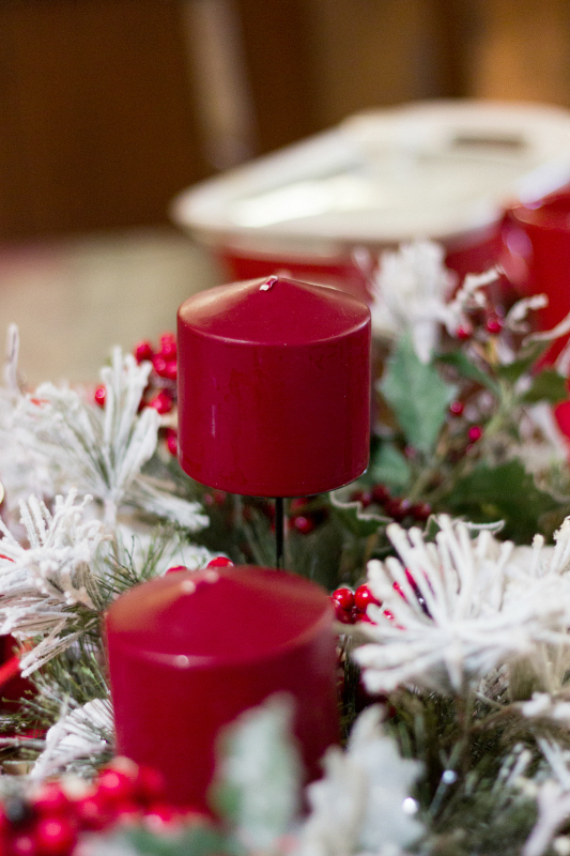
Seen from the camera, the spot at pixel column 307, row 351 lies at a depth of 49 cm.
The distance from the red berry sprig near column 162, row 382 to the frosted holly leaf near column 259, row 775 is 32 cm.
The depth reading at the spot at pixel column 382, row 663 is 45 cm.
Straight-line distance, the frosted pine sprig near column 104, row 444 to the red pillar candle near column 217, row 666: 20 cm.
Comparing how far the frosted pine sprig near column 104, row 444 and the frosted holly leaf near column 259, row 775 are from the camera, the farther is the frosted pine sprig.
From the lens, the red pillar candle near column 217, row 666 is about 41 cm away.
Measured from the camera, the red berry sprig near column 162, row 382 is 67 cm away.
